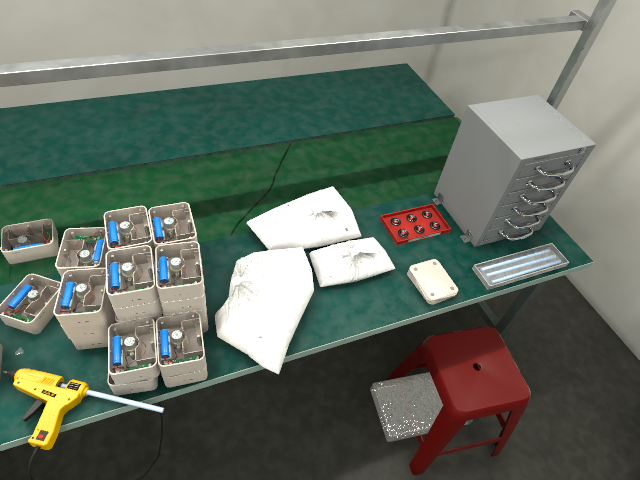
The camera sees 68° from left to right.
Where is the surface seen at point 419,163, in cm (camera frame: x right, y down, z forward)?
(37.8, -29.0, 180.8)

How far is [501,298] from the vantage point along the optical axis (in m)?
2.358

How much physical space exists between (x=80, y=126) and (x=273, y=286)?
3.403 feet

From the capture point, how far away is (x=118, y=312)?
1.080 m

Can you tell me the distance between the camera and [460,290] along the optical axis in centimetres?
140.9

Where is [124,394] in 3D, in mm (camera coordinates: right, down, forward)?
(-453, 358, 1104)

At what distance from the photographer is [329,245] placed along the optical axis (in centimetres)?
147.2

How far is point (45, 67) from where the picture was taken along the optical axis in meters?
0.903

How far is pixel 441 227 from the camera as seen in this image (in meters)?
1.571

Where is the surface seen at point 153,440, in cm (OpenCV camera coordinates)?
(-61.3, 73.8, 175.3)

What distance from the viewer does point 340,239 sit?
145.6cm

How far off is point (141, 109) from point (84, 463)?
51.39 inches

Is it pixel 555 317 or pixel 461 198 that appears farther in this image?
pixel 555 317

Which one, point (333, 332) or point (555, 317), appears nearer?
point (333, 332)

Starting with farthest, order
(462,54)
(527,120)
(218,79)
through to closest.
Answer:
(462,54), (218,79), (527,120)

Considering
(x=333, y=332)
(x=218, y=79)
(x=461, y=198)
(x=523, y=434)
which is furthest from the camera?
(x=218, y=79)

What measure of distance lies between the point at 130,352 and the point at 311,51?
2.630 ft

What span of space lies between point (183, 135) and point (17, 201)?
579 mm

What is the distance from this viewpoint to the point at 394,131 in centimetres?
192.8

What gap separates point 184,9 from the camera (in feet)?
7.659

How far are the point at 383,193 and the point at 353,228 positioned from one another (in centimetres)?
27.1

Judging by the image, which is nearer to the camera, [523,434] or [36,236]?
[36,236]

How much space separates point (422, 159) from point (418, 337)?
2.703 ft
